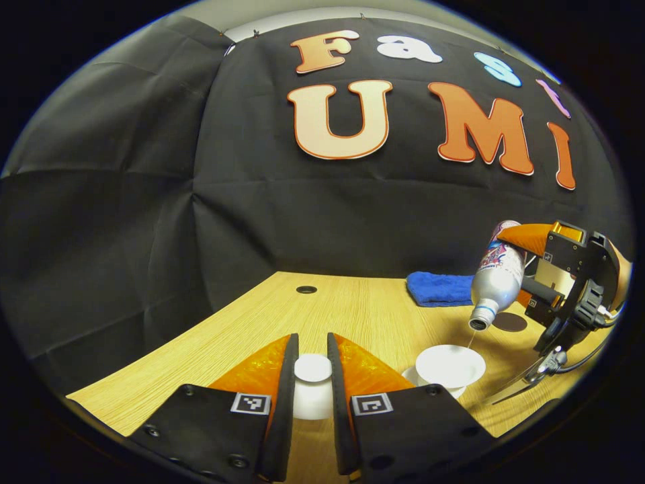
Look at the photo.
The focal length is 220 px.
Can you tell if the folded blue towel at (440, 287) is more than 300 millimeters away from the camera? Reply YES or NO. YES.
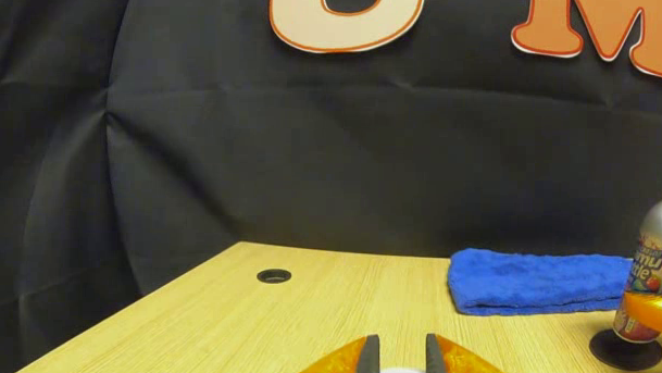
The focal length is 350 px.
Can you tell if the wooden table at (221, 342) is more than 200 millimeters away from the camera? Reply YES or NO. YES.
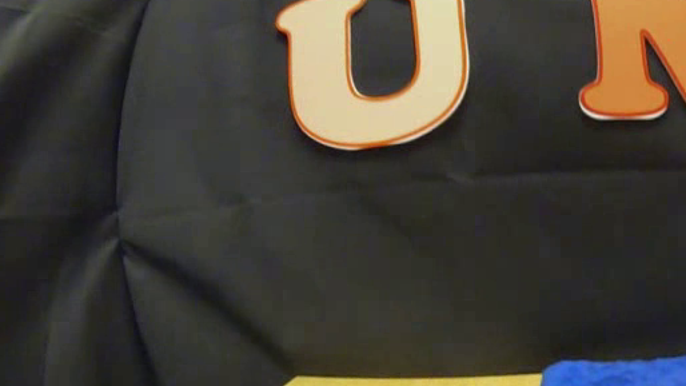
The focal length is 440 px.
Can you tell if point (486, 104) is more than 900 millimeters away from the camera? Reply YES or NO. NO.
